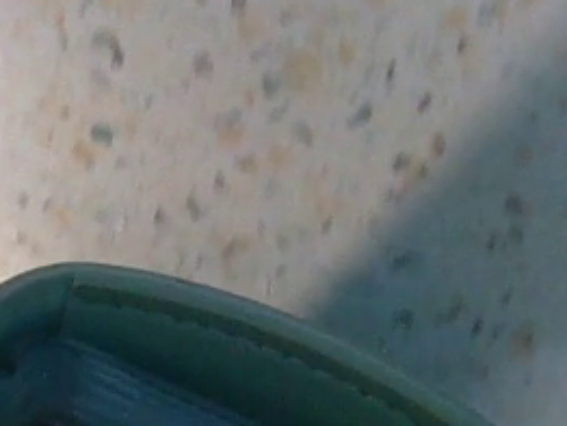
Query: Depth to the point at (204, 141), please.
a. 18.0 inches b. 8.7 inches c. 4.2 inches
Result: c. 4.2 inches
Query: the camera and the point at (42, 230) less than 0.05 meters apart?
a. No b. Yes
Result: a. No
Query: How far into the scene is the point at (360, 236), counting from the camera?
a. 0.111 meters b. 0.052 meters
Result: a. 0.111 meters
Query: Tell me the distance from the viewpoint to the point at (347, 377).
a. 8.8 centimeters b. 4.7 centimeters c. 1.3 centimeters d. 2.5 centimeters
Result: a. 8.8 centimeters
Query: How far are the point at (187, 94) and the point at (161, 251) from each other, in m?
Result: 0.021 meters
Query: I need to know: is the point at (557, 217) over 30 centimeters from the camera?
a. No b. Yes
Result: a. No
